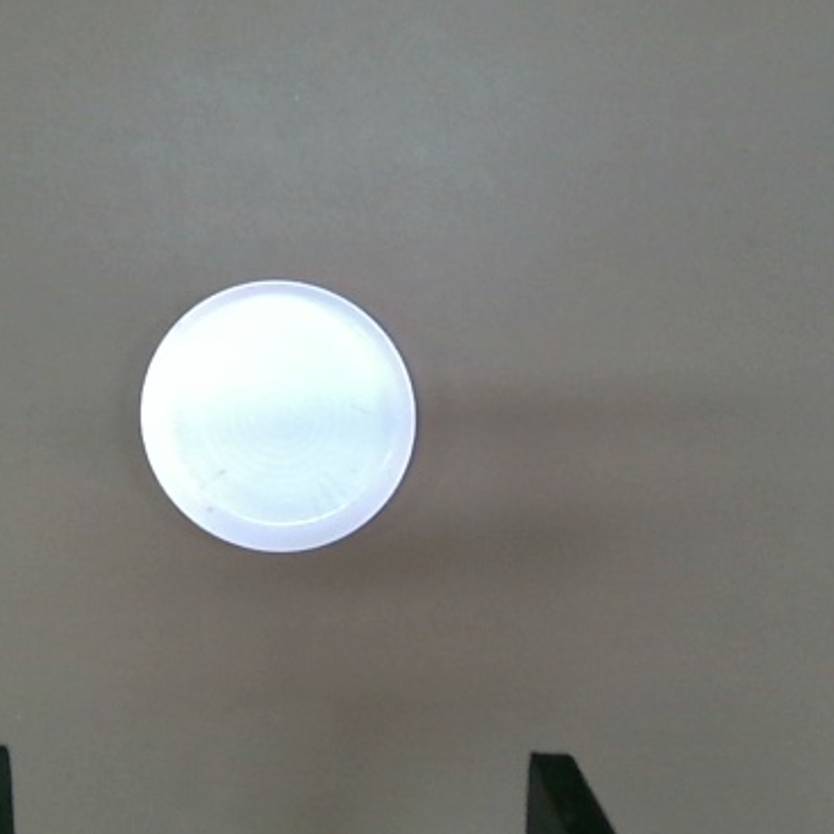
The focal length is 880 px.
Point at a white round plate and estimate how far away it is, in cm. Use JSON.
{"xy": [278, 414], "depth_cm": 60.4}
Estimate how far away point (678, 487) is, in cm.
60.8
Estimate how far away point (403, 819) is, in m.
0.672
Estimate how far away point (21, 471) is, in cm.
62.5
